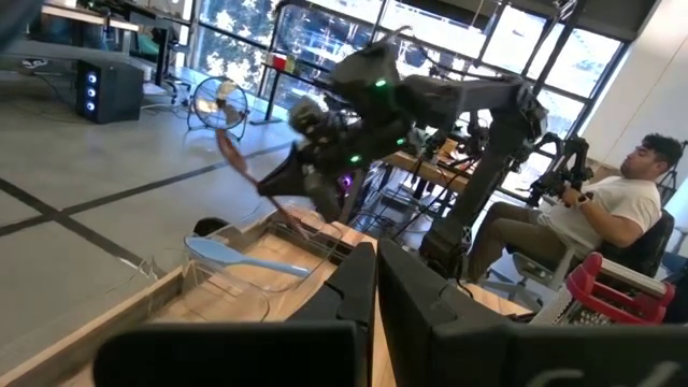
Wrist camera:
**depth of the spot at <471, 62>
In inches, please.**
153.8 in.

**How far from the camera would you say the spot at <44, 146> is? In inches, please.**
92.7 in.

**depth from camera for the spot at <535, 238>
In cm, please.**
203.5 cm.

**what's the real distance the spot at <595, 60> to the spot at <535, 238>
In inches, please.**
106.2 in.

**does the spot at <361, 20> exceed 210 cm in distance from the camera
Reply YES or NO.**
YES.

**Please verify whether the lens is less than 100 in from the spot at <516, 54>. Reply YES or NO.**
NO.

